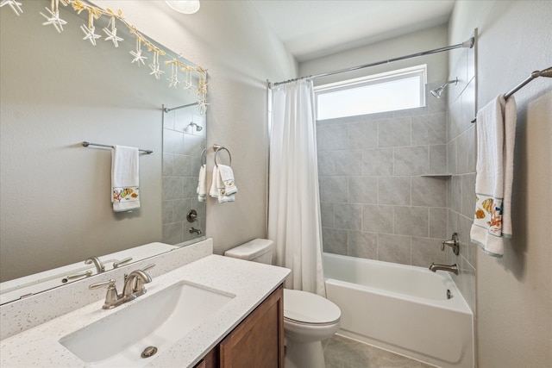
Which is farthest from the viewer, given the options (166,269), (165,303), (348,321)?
(348,321)

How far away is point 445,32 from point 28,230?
322 cm

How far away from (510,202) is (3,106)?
1743 mm

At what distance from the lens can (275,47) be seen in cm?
220

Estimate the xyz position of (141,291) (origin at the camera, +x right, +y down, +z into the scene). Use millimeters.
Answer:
(-539, 433, 874)

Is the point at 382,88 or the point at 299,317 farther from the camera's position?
the point at 382,88

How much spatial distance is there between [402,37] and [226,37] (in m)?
1.84

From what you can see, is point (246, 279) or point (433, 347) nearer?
point (246, 279)

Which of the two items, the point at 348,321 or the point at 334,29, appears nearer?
the point at 348,321

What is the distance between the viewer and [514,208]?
91 cm

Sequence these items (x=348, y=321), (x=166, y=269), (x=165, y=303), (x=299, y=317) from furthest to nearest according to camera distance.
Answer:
(x=348, y=321)
(x=299, y=317)
(x=166, y=269)
(x=165, y=303)

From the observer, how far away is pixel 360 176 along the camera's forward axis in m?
2.41

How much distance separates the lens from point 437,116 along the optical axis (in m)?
2.10

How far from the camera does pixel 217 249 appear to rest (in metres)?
1.49

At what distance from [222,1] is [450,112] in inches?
82.4

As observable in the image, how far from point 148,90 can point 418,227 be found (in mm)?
2502

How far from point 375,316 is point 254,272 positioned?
3.98ft

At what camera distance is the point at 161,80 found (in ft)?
3.76

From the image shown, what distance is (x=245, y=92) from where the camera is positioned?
177 centimetres

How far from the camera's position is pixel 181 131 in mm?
1249

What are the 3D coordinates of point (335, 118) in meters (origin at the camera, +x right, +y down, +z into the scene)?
(0.69, -0.76, 2.53)

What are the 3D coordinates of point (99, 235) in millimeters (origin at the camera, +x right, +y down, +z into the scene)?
(-713, 209, 878)

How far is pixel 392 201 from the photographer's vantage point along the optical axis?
7.48 feet
